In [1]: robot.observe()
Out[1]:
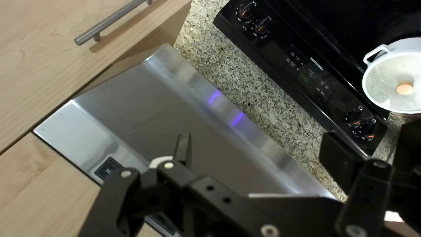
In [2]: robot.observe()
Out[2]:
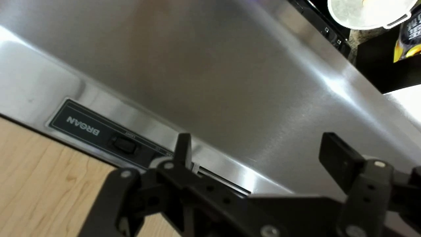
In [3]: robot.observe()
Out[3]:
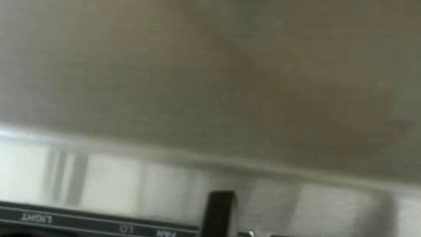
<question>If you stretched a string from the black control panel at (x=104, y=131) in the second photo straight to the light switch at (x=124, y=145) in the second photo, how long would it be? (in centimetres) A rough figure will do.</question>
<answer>They're about 2 centimetres apart.</answer>
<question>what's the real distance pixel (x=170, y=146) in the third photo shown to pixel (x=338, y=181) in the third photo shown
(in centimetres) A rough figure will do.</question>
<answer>That's roughly 7 centimetres.</answer>
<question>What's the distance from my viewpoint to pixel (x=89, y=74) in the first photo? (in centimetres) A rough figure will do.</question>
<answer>Pixel (x=89, y=74) in the first photo sits about 38 centimetres away.</answer>
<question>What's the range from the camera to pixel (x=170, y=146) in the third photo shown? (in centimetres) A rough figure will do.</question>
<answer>It's about 21 centimetres away.</answer>
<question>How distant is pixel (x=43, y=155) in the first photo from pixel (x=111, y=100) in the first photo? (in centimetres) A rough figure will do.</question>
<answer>12 centimetres</answer>
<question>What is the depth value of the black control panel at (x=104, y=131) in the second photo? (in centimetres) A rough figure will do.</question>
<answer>Approximately 24 centimetres.</answer>
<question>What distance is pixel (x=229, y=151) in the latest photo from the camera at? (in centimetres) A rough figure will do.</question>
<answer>Depth: 21 centimetres.</answer>
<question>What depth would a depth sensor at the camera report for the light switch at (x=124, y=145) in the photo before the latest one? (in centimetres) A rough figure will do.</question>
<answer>24 centimetres or so.</answer>
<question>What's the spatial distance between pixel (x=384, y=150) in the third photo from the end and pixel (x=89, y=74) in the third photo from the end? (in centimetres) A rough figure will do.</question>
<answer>The distance is about 118 centimetres.</answer>
